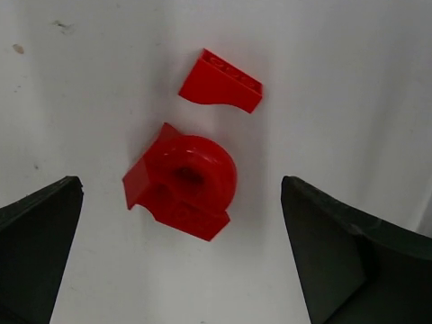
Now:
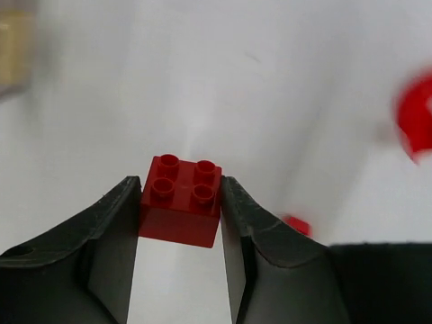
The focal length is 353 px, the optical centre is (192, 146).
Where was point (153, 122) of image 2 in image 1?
out of view
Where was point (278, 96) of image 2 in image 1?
hidden
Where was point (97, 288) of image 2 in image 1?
on the gripper
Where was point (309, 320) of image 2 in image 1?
on the gripper
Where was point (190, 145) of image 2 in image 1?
hidden
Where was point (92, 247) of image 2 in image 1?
on the gripper
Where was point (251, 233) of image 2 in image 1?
on the gripper
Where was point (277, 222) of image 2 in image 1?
on the gripper
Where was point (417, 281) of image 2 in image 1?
on the gripper
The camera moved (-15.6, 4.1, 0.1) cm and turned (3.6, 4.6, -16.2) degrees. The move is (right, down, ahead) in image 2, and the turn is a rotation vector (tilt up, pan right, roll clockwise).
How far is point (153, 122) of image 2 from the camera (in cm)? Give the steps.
Same point in image 1: out of view, so can't triangulate
Depth ≈ 22.8 cm
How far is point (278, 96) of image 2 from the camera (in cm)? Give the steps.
Same point in image 1: hidden, so can't triangulate
Depth ≈ 20.4 cm
